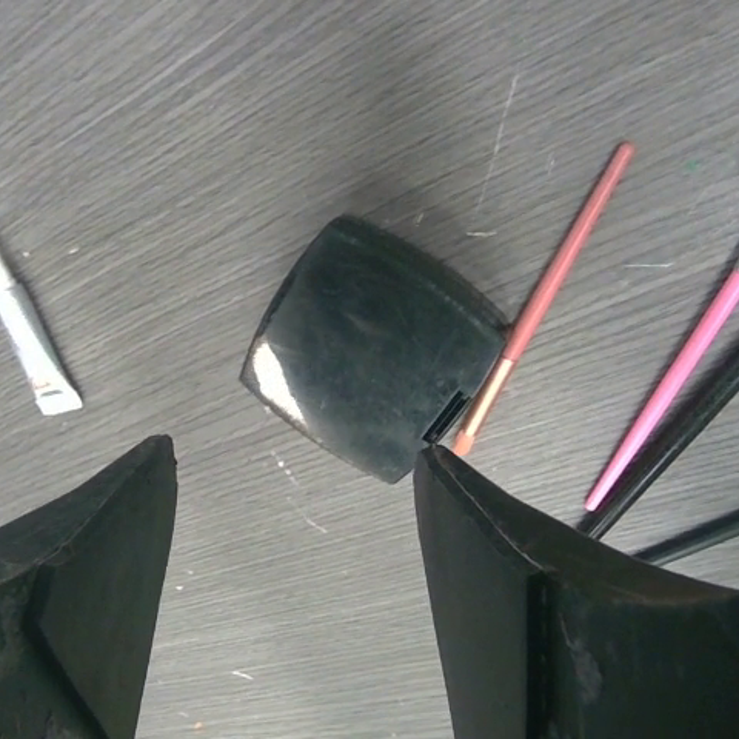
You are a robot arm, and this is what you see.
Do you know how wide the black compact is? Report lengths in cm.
Just about 7 centimetres.
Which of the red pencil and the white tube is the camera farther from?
the white tube
